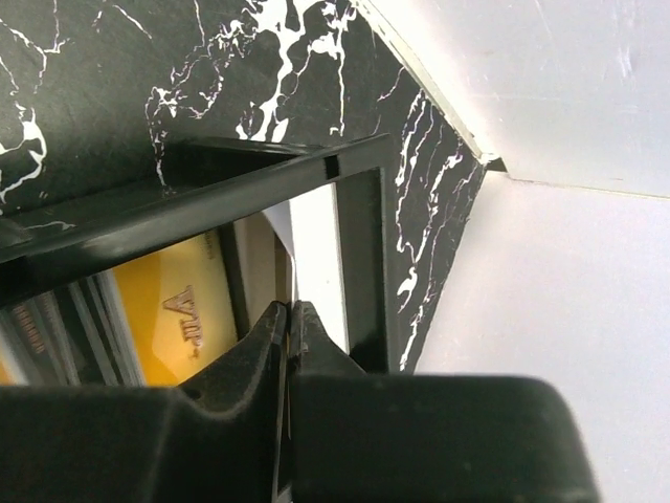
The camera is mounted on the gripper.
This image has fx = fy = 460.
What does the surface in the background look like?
Black marble pattern with white veins
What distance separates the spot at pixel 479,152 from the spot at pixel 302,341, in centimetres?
33.9 cm.
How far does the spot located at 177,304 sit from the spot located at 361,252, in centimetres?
7.6 cm.
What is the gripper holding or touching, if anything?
A thin, white, flat item
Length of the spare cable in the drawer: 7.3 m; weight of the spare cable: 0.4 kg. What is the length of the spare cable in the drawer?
The spare cable in the drawer is 7.3 m long.
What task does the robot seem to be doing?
Placing or removing a thin white item
